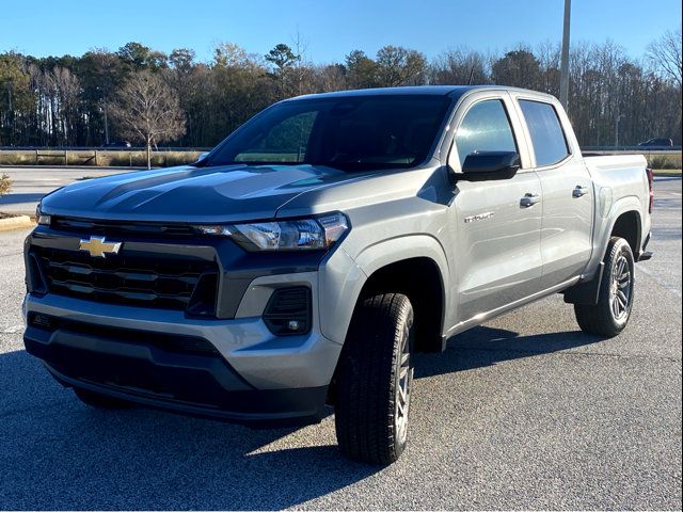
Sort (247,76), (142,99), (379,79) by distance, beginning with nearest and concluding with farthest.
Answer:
(379,79) < (142,99) < (247,76)

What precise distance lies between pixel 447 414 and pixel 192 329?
6.23 ft

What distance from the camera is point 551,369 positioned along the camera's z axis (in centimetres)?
490

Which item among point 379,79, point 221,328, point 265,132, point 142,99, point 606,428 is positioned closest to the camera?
point 221,328

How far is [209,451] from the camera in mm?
3611

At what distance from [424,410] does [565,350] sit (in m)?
1.77

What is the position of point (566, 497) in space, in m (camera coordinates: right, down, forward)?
(1.02, 1.10, 3.07)

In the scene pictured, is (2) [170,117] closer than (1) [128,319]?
No

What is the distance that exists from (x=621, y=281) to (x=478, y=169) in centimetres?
279

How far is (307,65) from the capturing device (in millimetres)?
24641

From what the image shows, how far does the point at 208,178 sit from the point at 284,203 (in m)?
0.73

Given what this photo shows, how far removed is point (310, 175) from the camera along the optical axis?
3596 mm

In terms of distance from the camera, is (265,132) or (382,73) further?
(382,73)

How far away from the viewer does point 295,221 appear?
2910mm

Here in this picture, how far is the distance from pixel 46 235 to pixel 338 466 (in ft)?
6.09

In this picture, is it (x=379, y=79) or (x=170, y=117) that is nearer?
(x=379, y=79)

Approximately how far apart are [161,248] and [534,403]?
8.37ft

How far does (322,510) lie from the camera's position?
299 centimetres

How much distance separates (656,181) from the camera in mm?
21516

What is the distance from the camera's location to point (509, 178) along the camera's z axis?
13.2ft

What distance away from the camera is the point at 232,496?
3.11 metres

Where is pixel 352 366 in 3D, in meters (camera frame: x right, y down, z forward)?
(0.05, 0.52, 3.16)

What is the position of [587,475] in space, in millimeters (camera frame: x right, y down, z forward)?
(1191, 1061, 3271)
